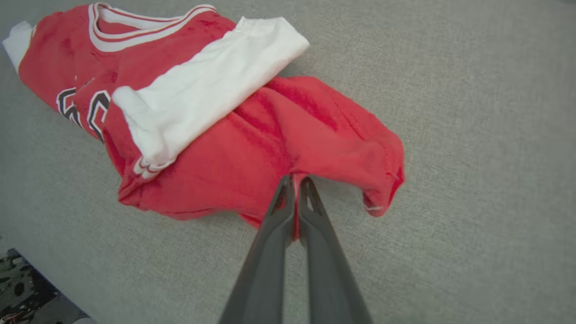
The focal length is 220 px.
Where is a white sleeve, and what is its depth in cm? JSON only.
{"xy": [173, 109], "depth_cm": 13.9}
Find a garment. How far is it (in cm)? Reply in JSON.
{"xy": [149, 78], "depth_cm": 16.5}
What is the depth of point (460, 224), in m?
0.15
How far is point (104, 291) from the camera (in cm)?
17.5
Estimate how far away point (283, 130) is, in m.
0.14
